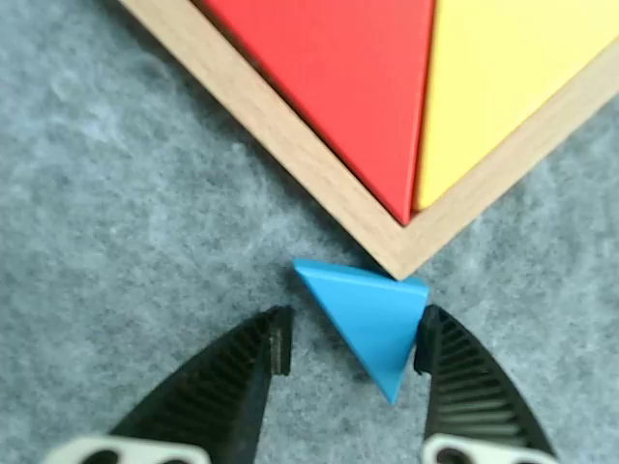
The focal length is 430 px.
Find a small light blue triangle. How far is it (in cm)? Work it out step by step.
Location: (372, 313)
Edges: (340, 334), (418, 279)
Span in the image = sqrt((418 - 340)^2 + (334 - 279)^2) = 95 px
True span: about 2.4 cm
Distance = focal length * true span / span in the image = 430 * 2.4 / 95 = 10.9 cm
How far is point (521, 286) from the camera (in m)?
0.117
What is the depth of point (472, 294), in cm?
11.7
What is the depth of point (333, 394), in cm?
12.3
